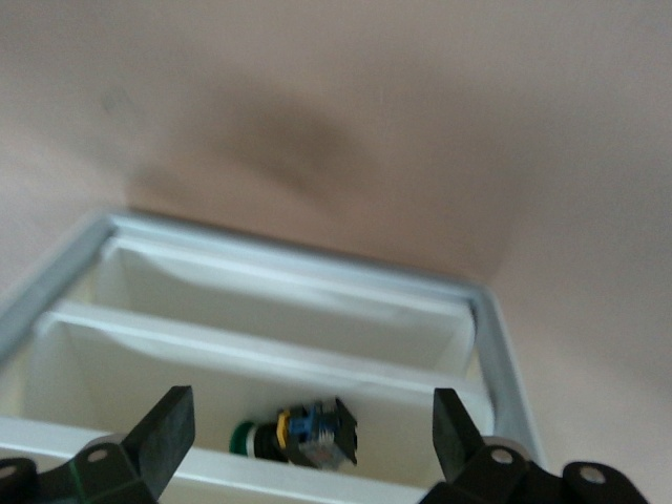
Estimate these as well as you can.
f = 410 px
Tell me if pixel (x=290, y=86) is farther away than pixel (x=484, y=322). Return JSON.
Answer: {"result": false}
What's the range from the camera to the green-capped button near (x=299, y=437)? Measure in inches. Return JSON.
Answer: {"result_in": 9.9}
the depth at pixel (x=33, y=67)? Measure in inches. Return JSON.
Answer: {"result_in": 9.1}
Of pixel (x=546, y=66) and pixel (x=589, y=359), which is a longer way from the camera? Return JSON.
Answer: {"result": "pixel (x=589, y=359)"}
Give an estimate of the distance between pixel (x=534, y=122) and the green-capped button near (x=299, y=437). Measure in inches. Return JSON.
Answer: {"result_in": 9.0}
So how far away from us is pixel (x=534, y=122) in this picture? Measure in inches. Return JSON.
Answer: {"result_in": 8.6}
